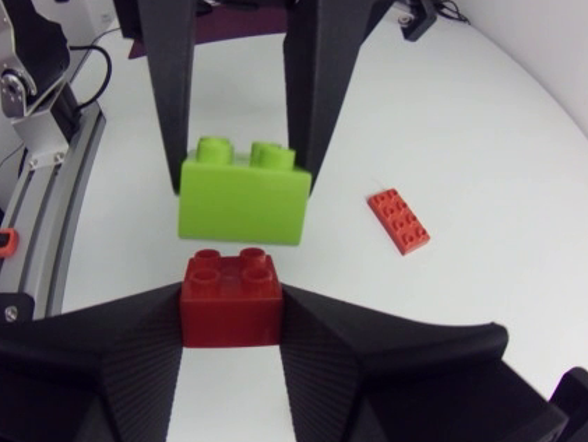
How far away from the viewer does the spot at pixel (395, 80) sit? I need it in centimetres.
=> 44.3 cm
Say which is more distant from the camera: the spot at pixel (221, 87) or the spot at pixel (118, 158).
=> The spot at pixel (221, 87)
What is the distance between the spot at pixel (118, 158) and the spot at pixel (395, 80), measured point to point? I need it in centimetres.
=> 41.2 cm
How far is the spot at pixel (43, 102) located from the spot at pixel (221, 87)? I need it in centimetres.
=> 24.3 cm
Tell me how far into the scene the spot at pixel (192, 406) sits, measured from the camera. I need it in centimetres.
=> 19.3 cm
How far is the spot at pixel (192, 406) to the spot at pixel (169, 129)? I need it in centimetres.
=> 20.1 cm
